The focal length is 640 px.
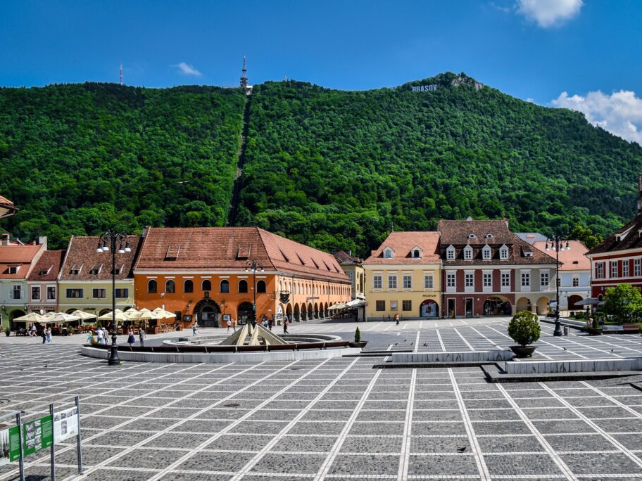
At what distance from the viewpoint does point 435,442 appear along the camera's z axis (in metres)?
14.0

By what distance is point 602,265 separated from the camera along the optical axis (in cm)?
5946

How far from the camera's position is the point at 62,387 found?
76.6ft

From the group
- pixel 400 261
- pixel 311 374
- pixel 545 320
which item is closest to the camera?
pixel 311 374

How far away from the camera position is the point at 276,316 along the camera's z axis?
61.7 meters

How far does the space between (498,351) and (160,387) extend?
45.1 ft

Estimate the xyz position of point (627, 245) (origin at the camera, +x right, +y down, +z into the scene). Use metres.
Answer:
(26.23, 0.46, 54.77)

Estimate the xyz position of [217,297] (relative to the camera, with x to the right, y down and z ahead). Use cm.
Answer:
(-1002, 558, 6260)

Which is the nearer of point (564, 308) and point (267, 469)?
point (267, 469)

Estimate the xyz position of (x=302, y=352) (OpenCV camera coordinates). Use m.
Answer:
(-0.91, 5.46, 31.26)

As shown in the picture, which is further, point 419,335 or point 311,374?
point 419,335

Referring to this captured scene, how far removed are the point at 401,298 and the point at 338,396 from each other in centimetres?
4961

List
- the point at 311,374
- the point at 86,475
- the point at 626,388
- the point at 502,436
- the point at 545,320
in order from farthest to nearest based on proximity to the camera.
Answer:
the point at 545,320, the point at 311,374, the point at 626,388, the point at 502,436, the point at 86,475

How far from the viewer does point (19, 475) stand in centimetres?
1224

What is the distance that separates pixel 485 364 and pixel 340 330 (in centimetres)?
2701

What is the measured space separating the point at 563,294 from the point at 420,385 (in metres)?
59.6

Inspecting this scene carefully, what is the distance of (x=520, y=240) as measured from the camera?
229ft

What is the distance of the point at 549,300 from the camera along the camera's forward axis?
229ft

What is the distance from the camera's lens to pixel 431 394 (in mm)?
20138

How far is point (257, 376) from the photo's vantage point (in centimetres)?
2543

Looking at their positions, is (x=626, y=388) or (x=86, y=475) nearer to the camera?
(x=86, y=475)

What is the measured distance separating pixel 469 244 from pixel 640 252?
19520mm

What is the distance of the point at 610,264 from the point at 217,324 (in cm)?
3699
